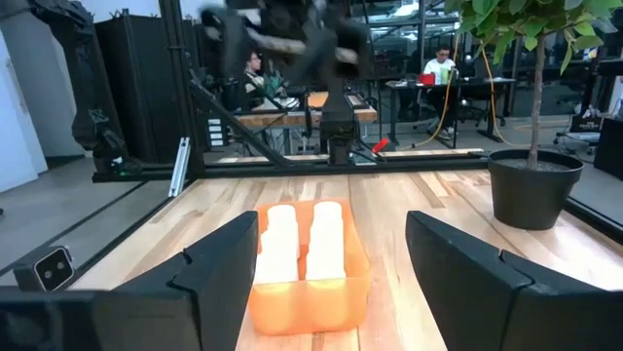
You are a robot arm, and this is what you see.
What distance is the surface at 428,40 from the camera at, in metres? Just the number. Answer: 3.832
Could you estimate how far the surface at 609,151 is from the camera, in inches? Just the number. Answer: 110.9
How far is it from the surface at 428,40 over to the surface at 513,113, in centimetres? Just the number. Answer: 153.2
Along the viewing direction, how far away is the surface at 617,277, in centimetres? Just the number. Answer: 36.2
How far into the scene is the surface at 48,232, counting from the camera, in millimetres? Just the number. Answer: 2266
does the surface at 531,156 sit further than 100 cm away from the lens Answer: No.
